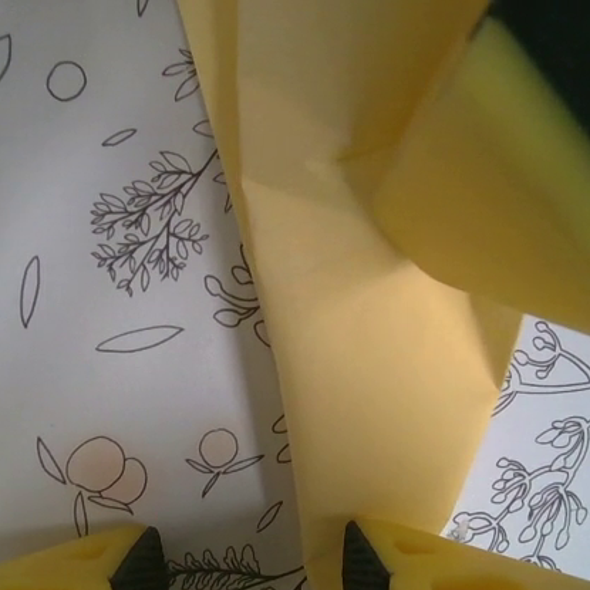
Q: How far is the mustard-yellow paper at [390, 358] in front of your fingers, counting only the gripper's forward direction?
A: Looks like 1.8 cm.
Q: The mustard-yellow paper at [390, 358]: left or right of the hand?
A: Should be right.
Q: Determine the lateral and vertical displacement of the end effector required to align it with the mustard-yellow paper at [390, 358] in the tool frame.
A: Go 2.4 cm to the right and 2.6 cm up.
